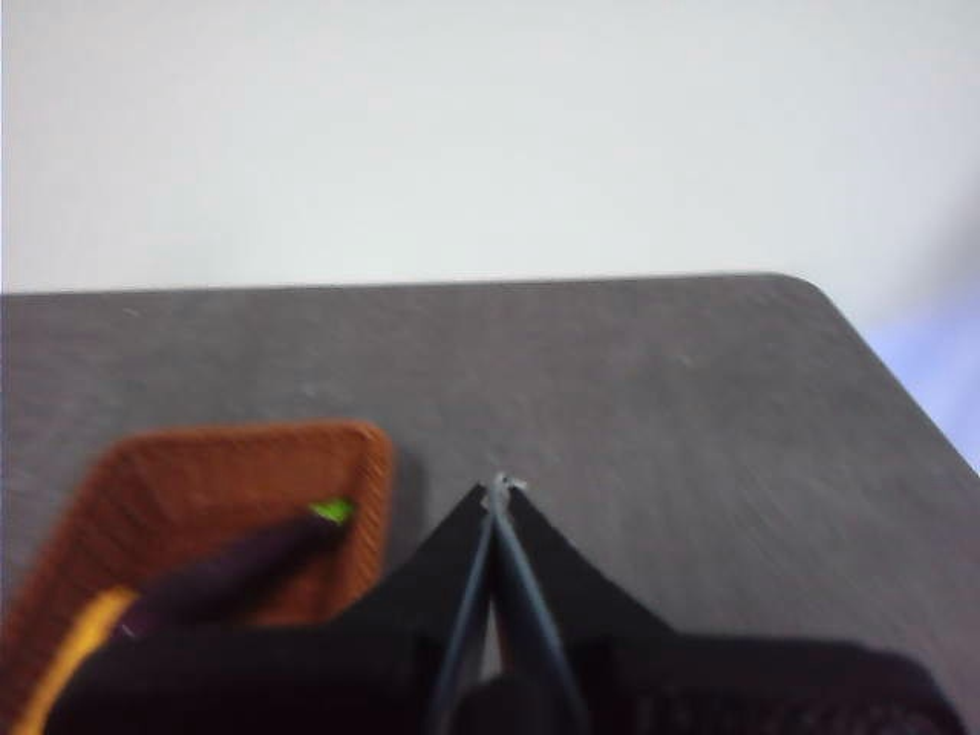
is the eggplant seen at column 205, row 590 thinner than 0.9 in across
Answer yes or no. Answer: no
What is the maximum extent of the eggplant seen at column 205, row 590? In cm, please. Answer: Somewhere around 15.5 cm.
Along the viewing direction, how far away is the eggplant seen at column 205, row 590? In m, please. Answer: The eggplant seen at column 205, row 590 sits about 0.375 m away.
